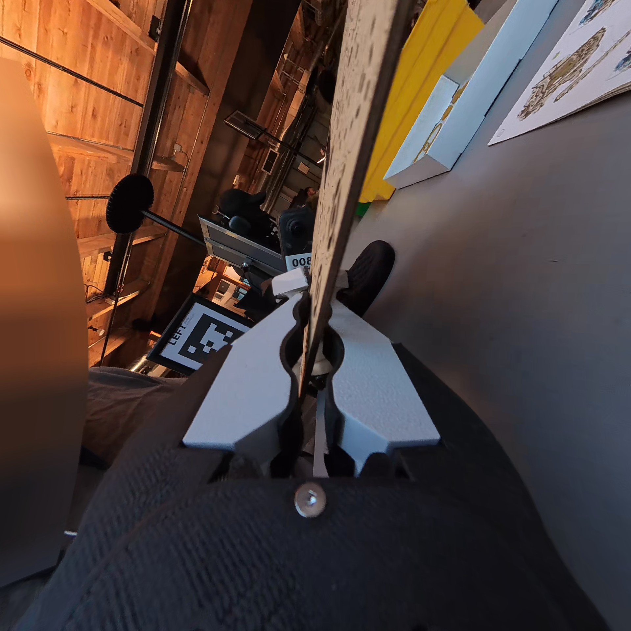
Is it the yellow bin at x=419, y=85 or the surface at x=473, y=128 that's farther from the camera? The yellow bin at x=419, y=85, it's more distant.
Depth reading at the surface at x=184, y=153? Approximately 457.7 centimetres.
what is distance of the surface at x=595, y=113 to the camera Roughly 14.5 centimetres.
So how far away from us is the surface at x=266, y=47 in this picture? The depth is 409.2 centimetres.
